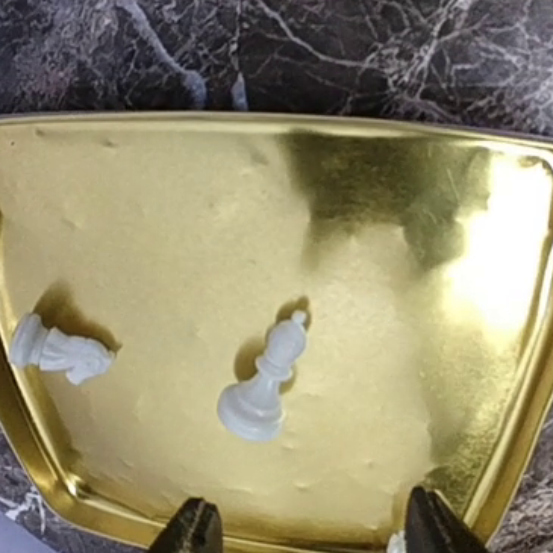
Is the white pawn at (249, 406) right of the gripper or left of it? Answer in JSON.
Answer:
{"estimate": "left"}
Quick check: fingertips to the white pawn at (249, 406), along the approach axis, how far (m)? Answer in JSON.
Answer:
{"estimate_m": 0.042}
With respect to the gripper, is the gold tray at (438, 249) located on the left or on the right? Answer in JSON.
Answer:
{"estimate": "right"}
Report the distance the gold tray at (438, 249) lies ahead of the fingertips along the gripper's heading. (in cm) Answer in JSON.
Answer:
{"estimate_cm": 4.6}
